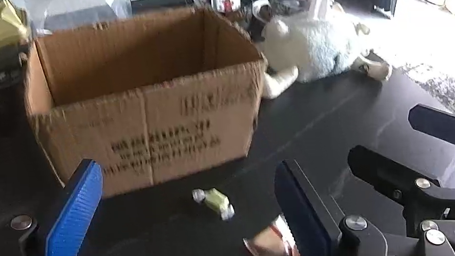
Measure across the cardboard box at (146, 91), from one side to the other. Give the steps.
Actual size ~ 20.5 cm
Edge pixels: (131, 18), (166, 181)
Apparent size = sqrt((166 - 131)**2 + (181 - 18)**2) = 167 px
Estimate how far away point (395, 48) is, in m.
1.500
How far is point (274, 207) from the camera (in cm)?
31.7
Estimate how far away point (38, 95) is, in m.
0.288
